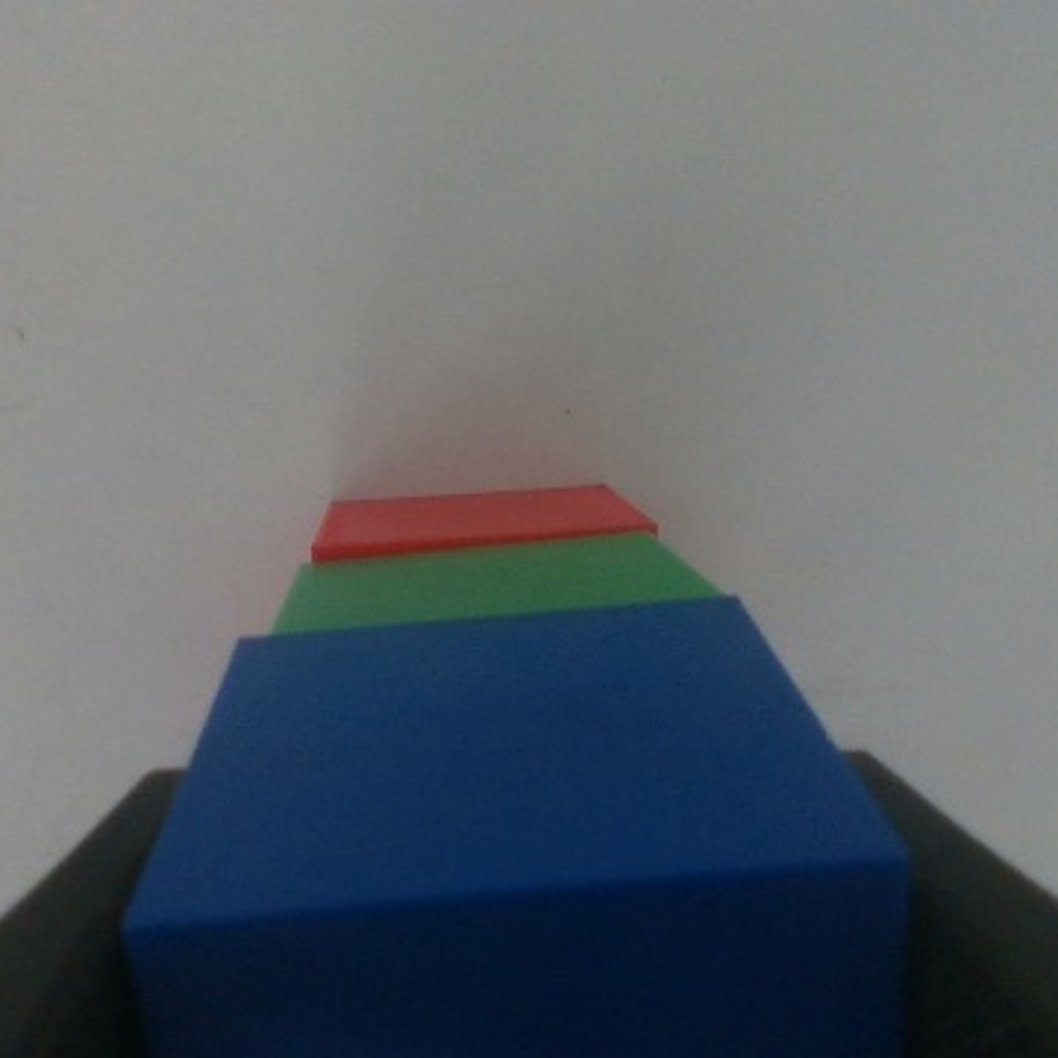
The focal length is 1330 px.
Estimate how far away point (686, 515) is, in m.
0.24
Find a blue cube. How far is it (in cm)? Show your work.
Pixel: (527, 847)
Endpoints: (158, 834), (887, 824)
Size in the image = √((887 − 158)² + (834 − 824)²) = 729 px
Actual size ≈ 5.5 cm
Depth = focal length × actual size ÷ size in the image = 1330 × 5.5 ÷ 729 = 10.0 cm
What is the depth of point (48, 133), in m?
0.23
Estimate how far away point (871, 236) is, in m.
0.24
